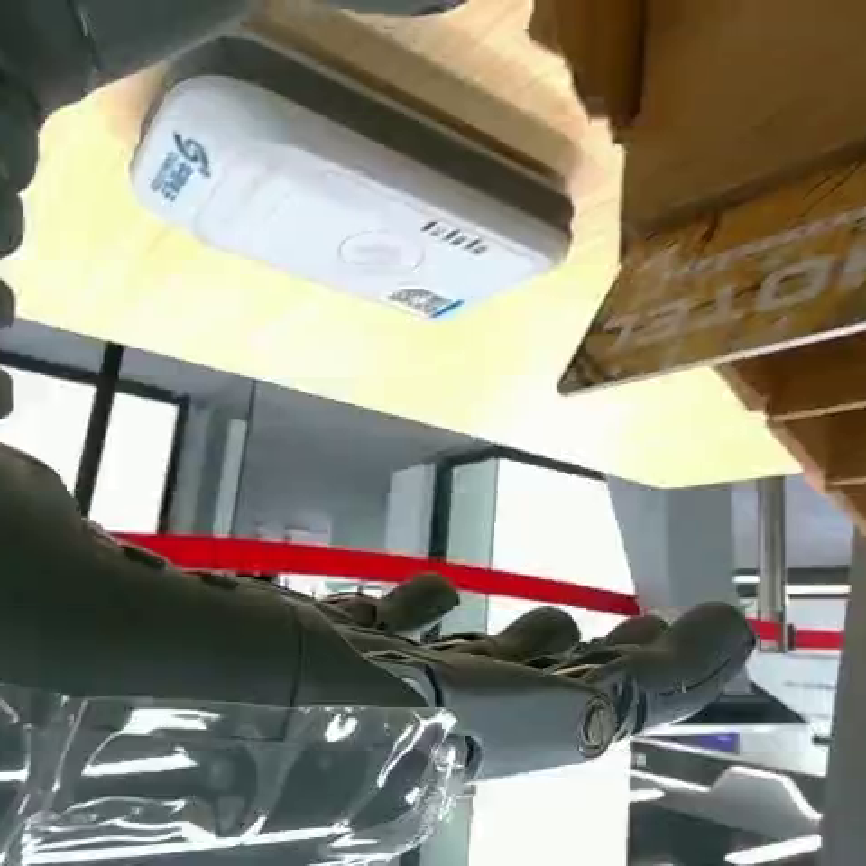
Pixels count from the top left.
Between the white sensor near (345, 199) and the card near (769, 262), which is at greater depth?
the white sensor
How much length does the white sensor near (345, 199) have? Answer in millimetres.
123 mm
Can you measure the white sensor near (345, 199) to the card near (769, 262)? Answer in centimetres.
16.2 cm
